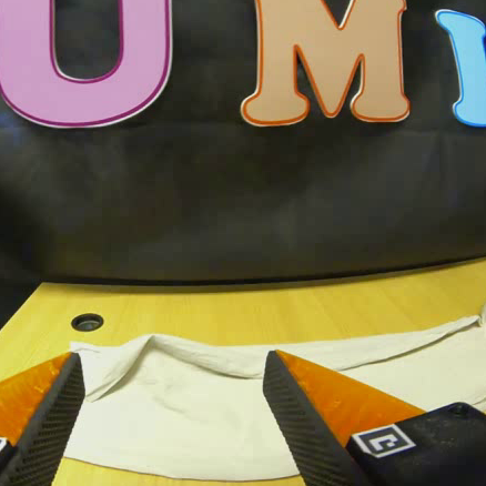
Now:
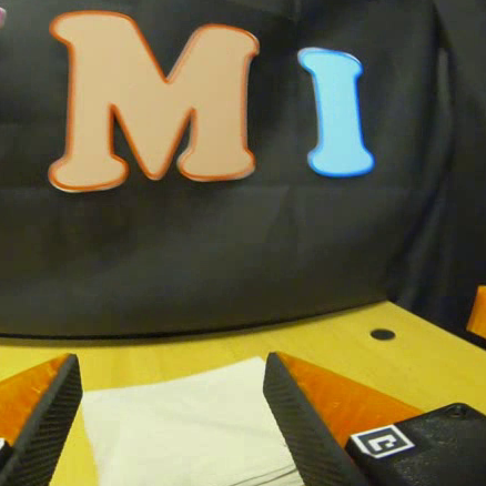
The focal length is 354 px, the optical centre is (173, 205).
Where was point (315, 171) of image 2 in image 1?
[459, 120]
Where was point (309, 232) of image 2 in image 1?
[453, 179]
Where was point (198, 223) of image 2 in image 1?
[365, 165]
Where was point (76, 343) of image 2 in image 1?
[237, 288]
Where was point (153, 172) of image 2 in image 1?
[330, 111]
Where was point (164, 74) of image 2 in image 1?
[337, 21]
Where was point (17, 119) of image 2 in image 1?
[198, 56]
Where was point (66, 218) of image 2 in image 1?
[244, 155]
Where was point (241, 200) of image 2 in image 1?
[399, 143]
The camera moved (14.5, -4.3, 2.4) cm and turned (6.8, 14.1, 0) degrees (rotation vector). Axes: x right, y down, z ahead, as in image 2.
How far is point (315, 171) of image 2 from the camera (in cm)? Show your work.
Match in image 1: (459, 120)
Lens distortion: too large to triangulate
Estimated depth ~ 61.5 cm
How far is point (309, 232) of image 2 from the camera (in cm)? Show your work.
Match in image 1: (453, 179)
Lens distortion: too large to triangulate
Estimated depth ~ 62.8 cm
